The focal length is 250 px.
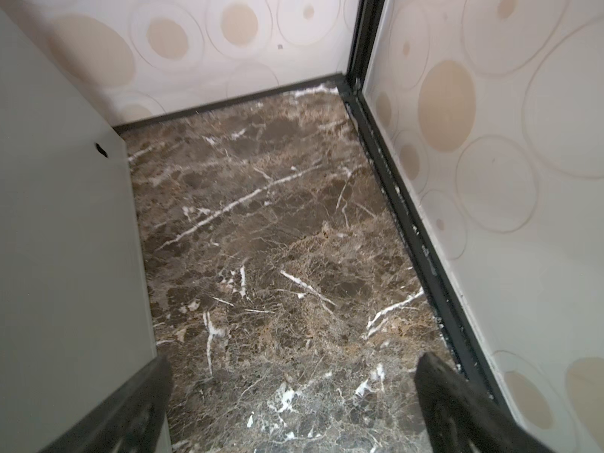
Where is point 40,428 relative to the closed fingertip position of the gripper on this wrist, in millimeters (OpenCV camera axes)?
(-175, 78, 73)

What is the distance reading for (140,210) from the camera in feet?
1.265

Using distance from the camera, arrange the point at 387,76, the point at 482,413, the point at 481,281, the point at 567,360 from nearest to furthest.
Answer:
the point at 482,413
the point at 567,360
the point at 481,281
the point at 387,76

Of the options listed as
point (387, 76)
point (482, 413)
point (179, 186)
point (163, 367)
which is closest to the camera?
point (482, 413)

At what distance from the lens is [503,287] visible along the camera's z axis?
1.028 feet

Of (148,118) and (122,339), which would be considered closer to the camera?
(122,339)

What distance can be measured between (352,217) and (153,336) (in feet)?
1.014

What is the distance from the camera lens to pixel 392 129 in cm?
46.9

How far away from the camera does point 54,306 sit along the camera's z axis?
20.5cm

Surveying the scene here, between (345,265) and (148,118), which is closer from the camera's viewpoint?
(345,265)

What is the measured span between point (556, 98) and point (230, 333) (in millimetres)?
394

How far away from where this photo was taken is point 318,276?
13.76 inches

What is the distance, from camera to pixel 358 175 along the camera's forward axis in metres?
0.405

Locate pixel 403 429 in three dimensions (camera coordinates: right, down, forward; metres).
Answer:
(0.115, 0.216, 0.291)

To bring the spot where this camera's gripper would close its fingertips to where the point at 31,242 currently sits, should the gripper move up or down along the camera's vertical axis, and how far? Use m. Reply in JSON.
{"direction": "up", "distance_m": 0.038}

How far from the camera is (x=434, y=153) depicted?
37.4 cm

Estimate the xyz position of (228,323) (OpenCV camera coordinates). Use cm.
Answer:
(-9.5, 11.9, 32.7)

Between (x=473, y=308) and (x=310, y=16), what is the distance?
0.492m

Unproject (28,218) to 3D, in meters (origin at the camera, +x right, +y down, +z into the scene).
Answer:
(-0.231, -0.006, 0.207)

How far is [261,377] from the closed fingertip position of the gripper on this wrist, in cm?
24.8

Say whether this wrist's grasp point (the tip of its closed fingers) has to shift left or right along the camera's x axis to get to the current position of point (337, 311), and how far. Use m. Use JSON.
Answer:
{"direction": "right", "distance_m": 0.050}

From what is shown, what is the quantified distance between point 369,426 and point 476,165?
1.022 ft

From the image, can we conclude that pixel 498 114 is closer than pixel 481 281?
Yes

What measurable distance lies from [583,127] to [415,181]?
0.776 feet

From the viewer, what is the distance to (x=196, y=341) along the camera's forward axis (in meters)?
0.320

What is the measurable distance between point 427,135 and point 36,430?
494 millimetres

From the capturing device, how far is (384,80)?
1.493 ft
